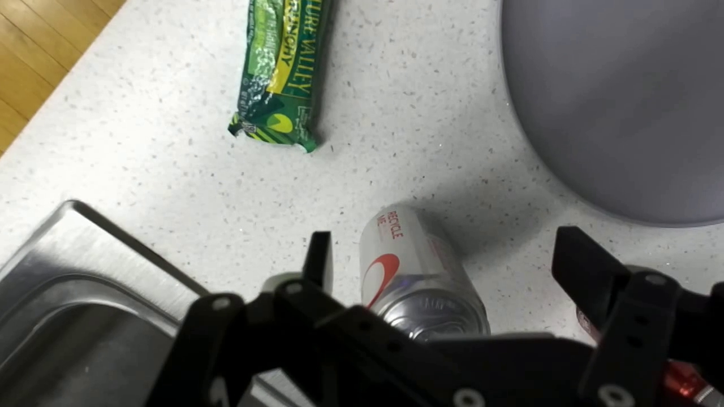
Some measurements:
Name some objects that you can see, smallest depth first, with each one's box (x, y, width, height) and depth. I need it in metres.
silver soda can: [360, 205, 130, 136]; 0.180 m
green granola bar: [229, 0, 102, 152]; 0.223 m
gray plate: [501, 0, 223, 226]; 0.253 m
stainless steel sink: [0, 202, 206, 205]; 0.451 m

